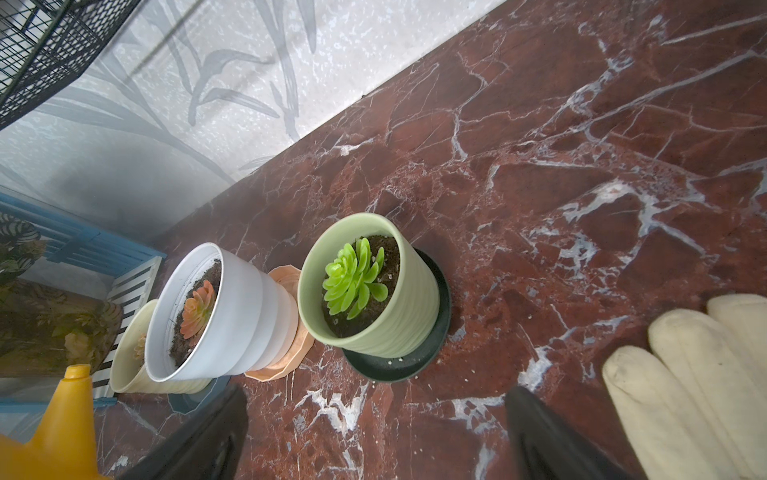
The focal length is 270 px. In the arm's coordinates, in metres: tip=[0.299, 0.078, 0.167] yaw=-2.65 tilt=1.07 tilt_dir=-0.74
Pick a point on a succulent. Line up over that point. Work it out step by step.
Succulent: at (350, 284)
Where the gripper would land: (481, 402)
Gap right in the picture ≈ -0.068 m
Gap up in the picture ≈ 0.076 m
Picture right, in the arm's axes = (cos(yaw), sin(yaw)) = (cos(-2.65), sin(-2.65)) = (-0.882, -0.472)
Picture up, in the arm's axes = (-sin(yaw), cos(yaw)) = (0.472, -0.882)
Move = gap right × picture right + gap up × picture up = -0.068 × (-0.882, -0.472) + 0.076 × (0.472, -0.882) = (0.096, -0.035) m
New position = tip + move = (0.299, 0.078) + (0.096, -0.035) = (0.395, 0.043) m
Distance to move = √(0.096² + (-0.035)²) = 0.102 m
Lined up before the move (within 0.02 m)? 0.102 ≥ 0.02, so no
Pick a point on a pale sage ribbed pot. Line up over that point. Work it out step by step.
Pale sage ribbed pot: at (403, 324)
Where the gripper would land: (481, 402)
Gap right in the picture ≈ -0.032 m
Gap up in the picture ≈ 0.047 m
Picture right, in the arm's axes = (cos(yaw), sin(yaw)) = (cos(-2.65), sin(-2.65)) = (-0.882, -0.472)
Picture up, in the arm's axes = (-sin(yaw), cos(yaw)) = (0.472, -0.882)
Move = gap right × picture right + gap up × picture up = -0.032 × (-0.882, -0.472) + 0.047 × (0.472, -0.882) = (0.050, -0.026) m
New position = tip + move = (0.299, 0.078) + (0.050, -0.026) = (0.349, 0.052) m
Distance to move = √(0.050² + (-0.026)²) = 0.056 m
Lined up before the move (within 0.02 m)? 0.056 ≥ 0.02, so no
